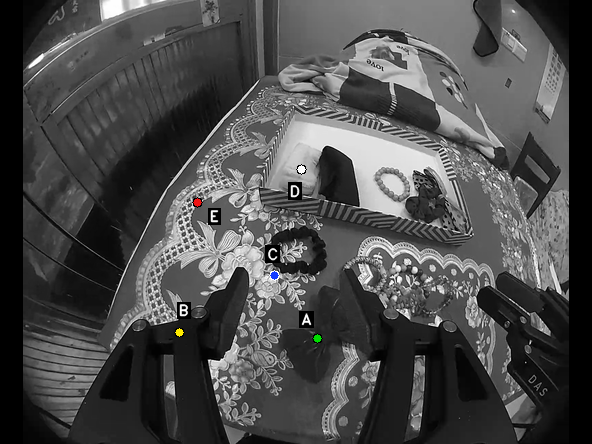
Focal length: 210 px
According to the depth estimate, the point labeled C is 0.238 meters from the camera.
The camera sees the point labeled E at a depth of 0.285 meters.
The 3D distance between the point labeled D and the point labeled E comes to 0.157 meters.
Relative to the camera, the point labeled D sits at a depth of 0.269 meters.
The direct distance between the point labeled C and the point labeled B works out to 0.177 meters.
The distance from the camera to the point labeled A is 0.189 meters.
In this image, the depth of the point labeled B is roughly 0.063 meters.
